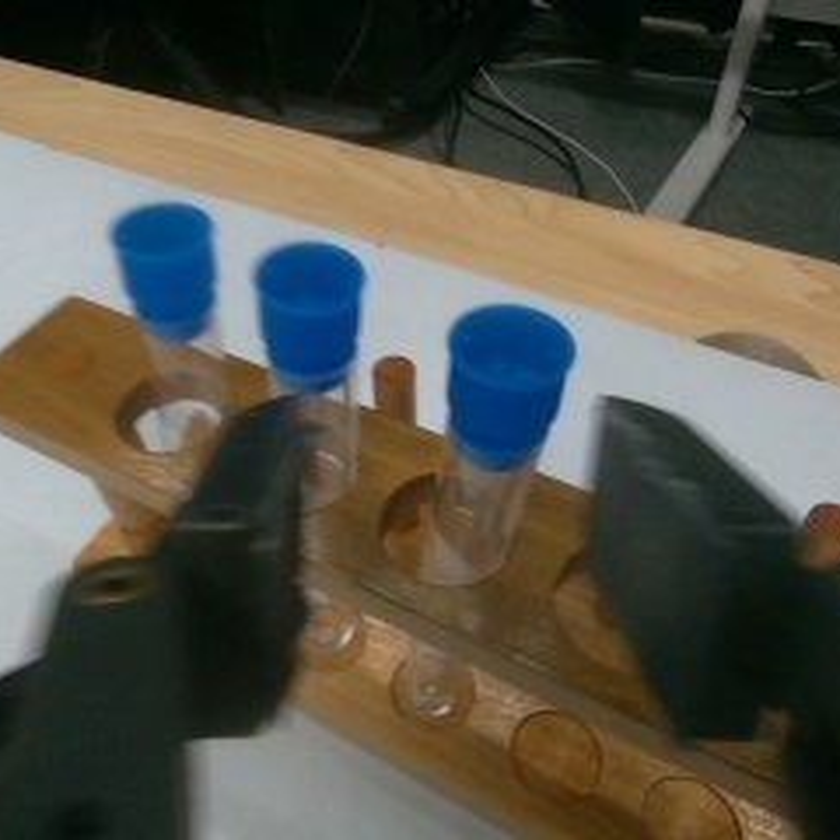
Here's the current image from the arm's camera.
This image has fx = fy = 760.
A tray lid slides in from the camera's right side. Which is hidden first: the blue-capped test tube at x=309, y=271 or the blue cap at x=512, y=344?
a: the blue-capped test tube
b: the blue cap
=> b
Would a coin placed midway between the blue cap at x=512, y=344 and the blue-capped test tube be on the left of the blue-capped test tube in the photo?
a: yes
b: no
=> b
